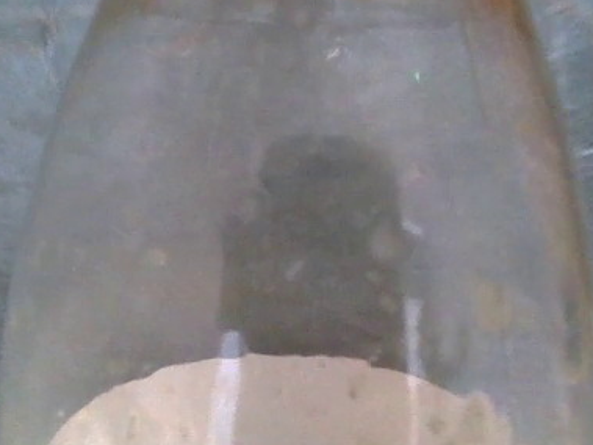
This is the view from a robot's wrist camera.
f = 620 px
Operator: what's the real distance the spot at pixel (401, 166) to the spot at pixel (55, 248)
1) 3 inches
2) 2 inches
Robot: 2
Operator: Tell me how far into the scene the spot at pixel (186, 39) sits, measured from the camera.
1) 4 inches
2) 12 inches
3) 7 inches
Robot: 1
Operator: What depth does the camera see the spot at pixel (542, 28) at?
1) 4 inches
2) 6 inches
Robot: 1
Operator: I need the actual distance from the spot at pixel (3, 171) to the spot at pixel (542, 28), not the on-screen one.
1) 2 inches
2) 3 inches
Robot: 2
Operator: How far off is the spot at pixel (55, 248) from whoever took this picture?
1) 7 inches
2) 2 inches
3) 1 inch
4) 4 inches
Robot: 4
